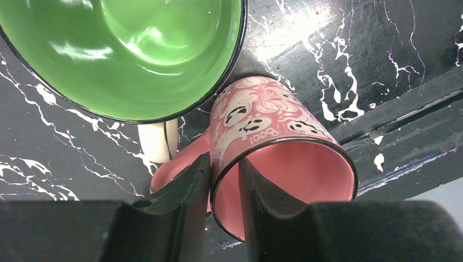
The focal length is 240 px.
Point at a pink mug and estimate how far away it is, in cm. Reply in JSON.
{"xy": [264, 128], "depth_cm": 12.8}
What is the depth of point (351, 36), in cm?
20.9
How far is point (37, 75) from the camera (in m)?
0.102
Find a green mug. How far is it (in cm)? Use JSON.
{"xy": [138, 55], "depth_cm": 19.8}
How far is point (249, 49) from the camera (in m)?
0.208
